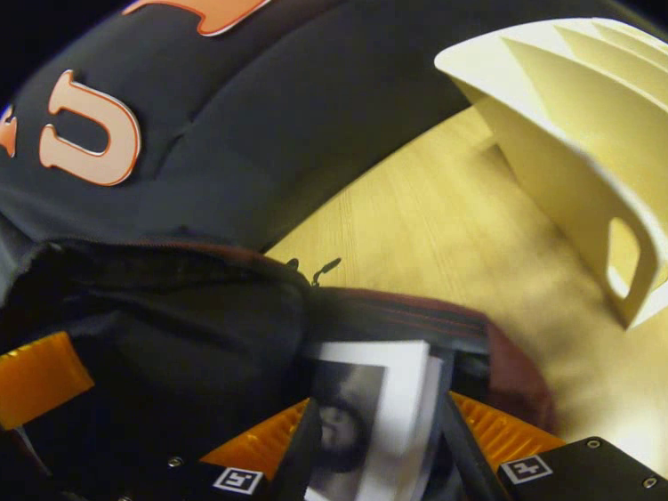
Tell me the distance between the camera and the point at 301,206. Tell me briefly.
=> The depth is 0.550 metres.
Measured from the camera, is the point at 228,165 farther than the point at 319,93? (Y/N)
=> Y.
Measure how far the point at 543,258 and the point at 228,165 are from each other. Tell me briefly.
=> Best guess: 0.461 metres.
